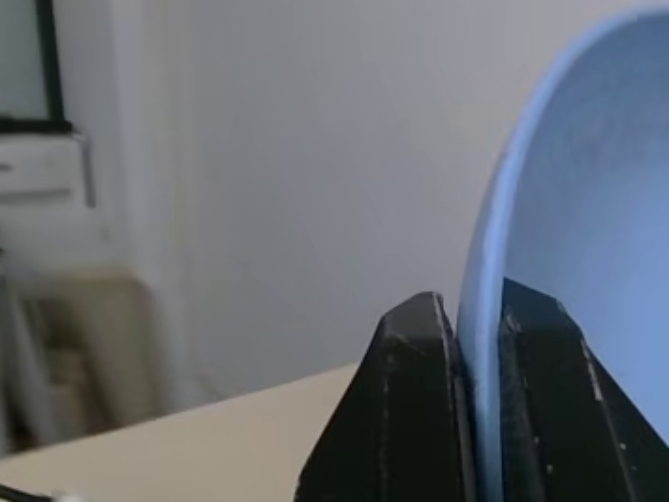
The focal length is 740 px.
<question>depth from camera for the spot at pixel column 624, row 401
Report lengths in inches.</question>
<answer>~2.6 inches</answer>
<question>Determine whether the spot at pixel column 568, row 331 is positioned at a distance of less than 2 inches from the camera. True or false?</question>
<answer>false</answer>
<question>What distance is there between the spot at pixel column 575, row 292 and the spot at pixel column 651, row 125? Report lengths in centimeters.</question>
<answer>~4.1 centimeters</answer>
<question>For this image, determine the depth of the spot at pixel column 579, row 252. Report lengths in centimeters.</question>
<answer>~12.7 centimeters</answer>
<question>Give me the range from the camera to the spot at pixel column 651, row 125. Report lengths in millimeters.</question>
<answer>~141 millimeters</answer>
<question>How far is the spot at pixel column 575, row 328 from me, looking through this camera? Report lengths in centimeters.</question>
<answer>~7.5 centimeters</answer>
